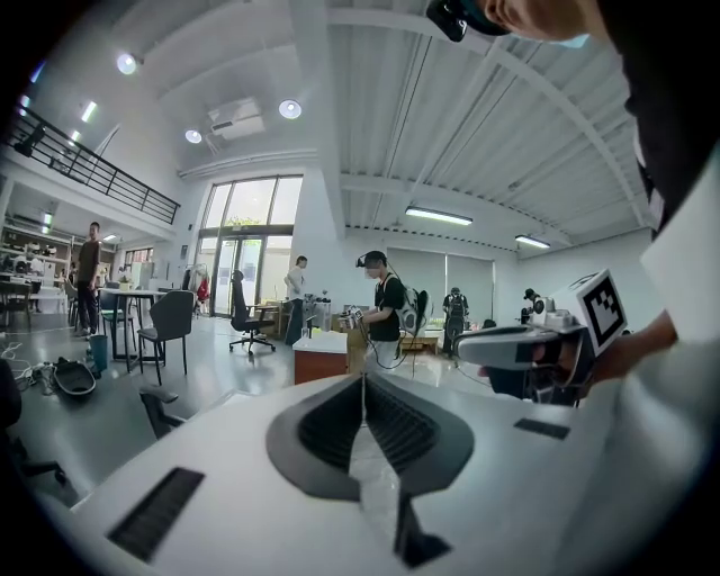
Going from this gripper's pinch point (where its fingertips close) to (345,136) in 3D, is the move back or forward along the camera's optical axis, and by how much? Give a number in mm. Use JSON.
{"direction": "forward", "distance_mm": 1399}

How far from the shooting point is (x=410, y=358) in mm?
2898

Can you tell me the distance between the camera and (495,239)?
3380mm

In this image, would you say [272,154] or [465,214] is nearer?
[465,214]

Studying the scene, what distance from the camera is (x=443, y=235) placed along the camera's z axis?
373.6cm

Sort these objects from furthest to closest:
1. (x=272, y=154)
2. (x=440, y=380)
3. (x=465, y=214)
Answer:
(x=272, y=154)
(x=465, y=214)
(x=440, y=380)

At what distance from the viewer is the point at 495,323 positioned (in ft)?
12.363

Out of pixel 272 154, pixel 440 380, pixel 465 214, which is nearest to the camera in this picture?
pixel 440 380

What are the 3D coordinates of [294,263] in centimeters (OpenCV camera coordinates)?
(-154.1, -58.5, 371.8)

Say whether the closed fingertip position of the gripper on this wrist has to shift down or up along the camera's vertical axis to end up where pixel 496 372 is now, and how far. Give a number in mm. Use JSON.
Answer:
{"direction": "down", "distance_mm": 51}

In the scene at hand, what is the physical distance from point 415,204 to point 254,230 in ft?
13.440

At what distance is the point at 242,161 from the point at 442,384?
22.963ft

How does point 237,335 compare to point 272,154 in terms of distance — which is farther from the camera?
point 272,154

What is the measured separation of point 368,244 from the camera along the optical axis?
381.5 centimetres

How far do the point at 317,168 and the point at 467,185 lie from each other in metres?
3.738

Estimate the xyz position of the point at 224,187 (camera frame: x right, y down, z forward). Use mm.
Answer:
(-4421, -3304, 4094)

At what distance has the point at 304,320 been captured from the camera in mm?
3027

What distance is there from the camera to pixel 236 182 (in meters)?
4.155

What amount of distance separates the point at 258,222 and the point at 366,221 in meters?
3.048

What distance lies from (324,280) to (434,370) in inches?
109.45

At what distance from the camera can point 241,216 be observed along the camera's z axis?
4.090 meters

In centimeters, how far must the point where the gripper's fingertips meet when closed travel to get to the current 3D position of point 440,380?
256.2

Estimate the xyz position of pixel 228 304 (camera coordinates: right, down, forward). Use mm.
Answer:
(-3615, 414, 3936)

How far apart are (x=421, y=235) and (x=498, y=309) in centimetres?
290.3

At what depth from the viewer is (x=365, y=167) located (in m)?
1.988

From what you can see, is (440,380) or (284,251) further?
(284,251)

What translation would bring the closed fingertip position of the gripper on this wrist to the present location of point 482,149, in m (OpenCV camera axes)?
(1.373, -1.660, 1.243)
